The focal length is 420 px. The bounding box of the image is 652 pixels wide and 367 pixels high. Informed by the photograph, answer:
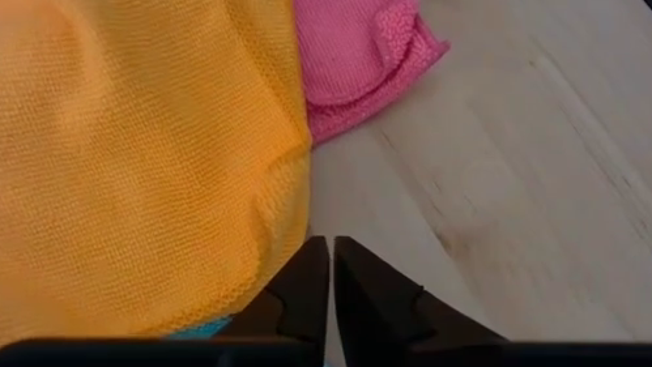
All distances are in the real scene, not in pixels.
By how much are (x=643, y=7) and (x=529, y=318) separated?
159 millimetres

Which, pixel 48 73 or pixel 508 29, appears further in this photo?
pixel 508 29

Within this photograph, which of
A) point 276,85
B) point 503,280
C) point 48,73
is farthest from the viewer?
point 503,280

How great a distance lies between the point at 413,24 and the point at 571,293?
0.13 m

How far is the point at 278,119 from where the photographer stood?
6.19 inches

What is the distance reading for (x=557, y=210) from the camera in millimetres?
191

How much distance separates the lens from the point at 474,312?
18.1 cm

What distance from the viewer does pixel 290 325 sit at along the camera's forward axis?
0.202 ft

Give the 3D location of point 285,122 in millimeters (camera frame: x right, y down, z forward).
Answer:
(-15, -23, 157)

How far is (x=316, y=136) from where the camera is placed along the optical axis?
190 mm

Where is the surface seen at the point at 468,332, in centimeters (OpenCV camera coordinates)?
(2.0, 2.1, 6.1)

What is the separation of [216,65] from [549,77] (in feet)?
0.50

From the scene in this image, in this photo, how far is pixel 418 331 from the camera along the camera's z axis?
0.06 m

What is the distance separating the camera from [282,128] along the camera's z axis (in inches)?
6.16

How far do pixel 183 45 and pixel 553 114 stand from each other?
16.4 centimetres

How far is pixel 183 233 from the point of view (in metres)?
0.14

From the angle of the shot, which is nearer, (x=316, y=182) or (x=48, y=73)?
(x=48, y=73)

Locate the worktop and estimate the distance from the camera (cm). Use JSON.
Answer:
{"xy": [531, 171], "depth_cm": 19.4}
